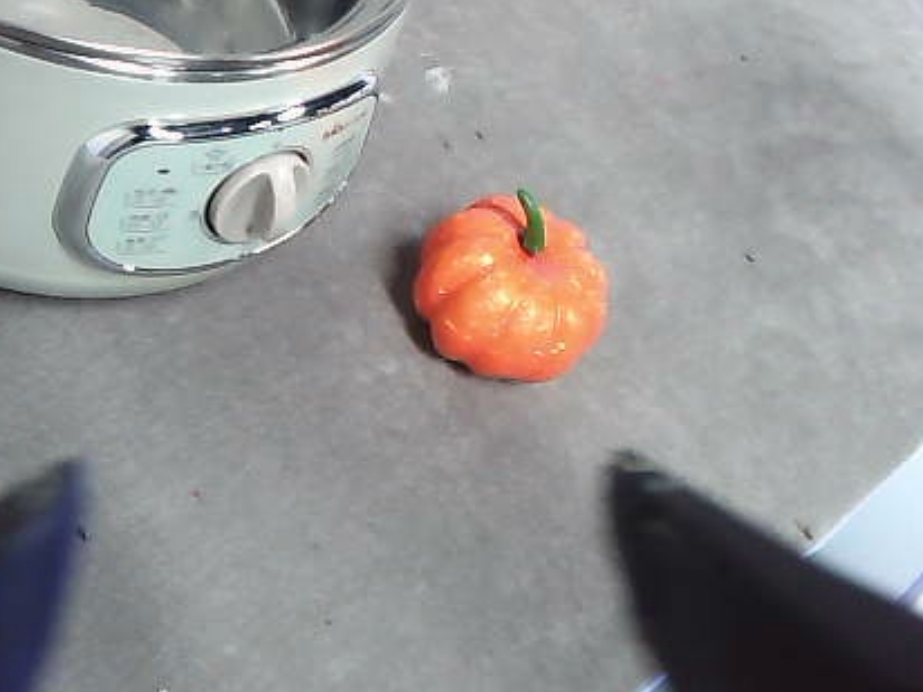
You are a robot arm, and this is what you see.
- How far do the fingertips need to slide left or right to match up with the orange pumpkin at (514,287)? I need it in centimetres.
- Right 6.9 cm.
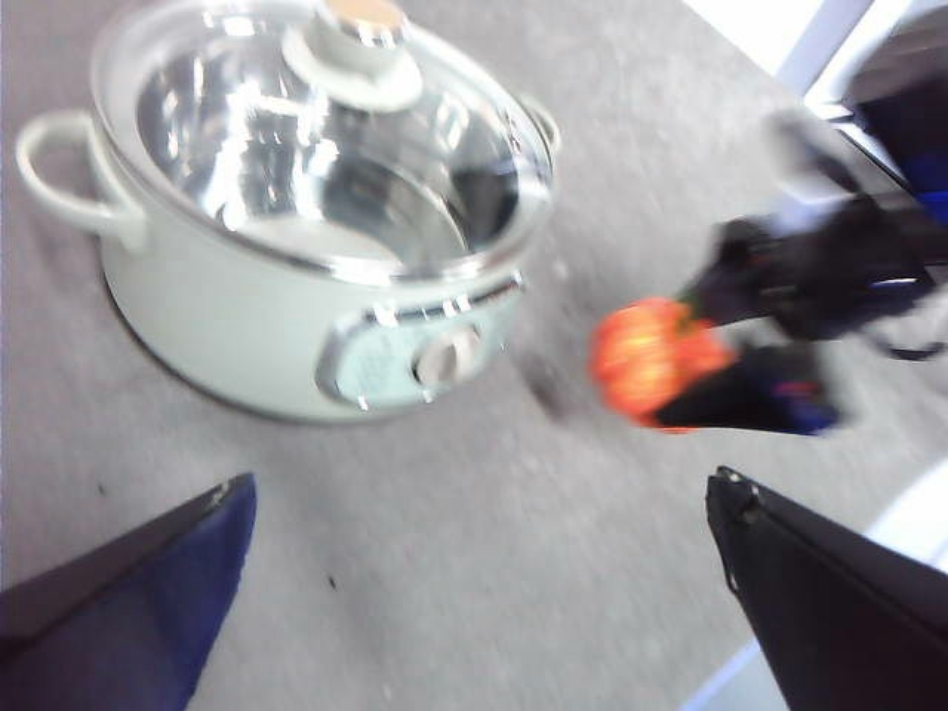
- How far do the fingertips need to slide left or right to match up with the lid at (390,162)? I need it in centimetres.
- Left 6.7 cm.
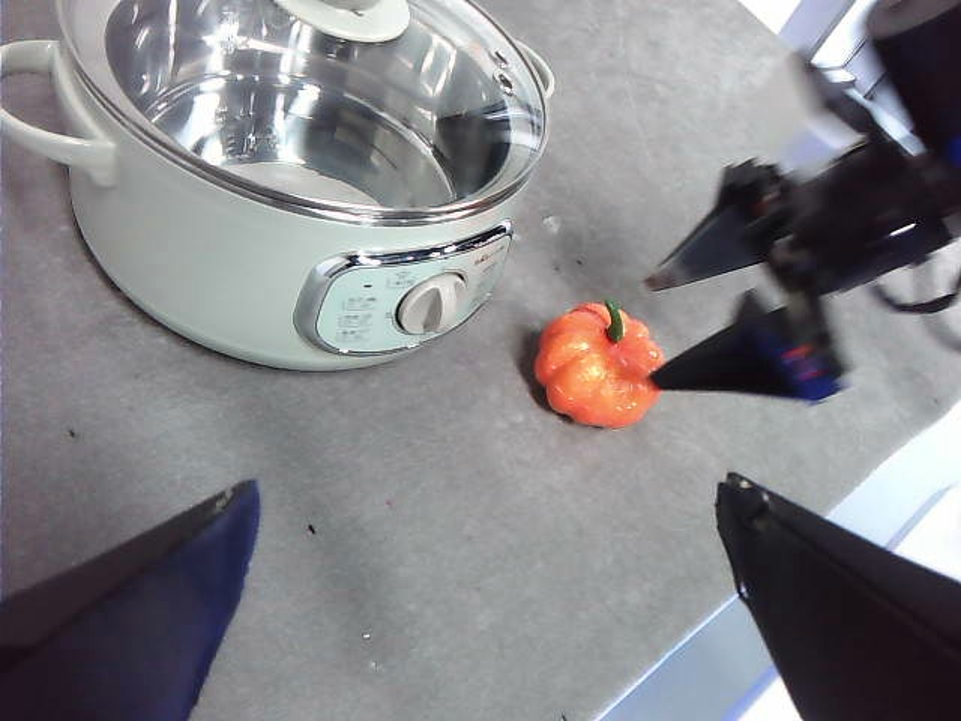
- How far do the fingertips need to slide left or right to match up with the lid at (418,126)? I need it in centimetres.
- Left 4.9 cm.
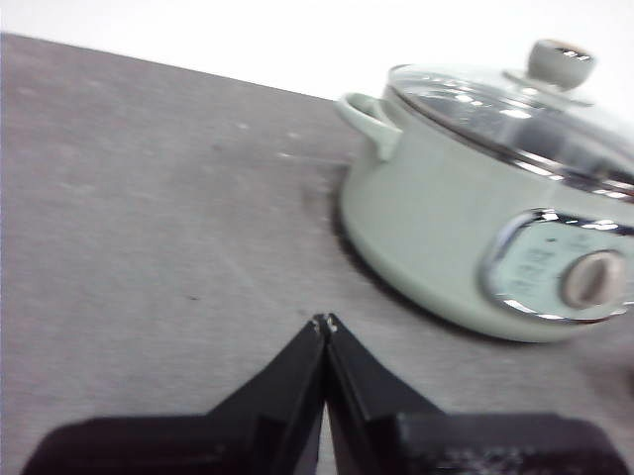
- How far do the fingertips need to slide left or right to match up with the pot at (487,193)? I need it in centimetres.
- Right 10.2 cm.
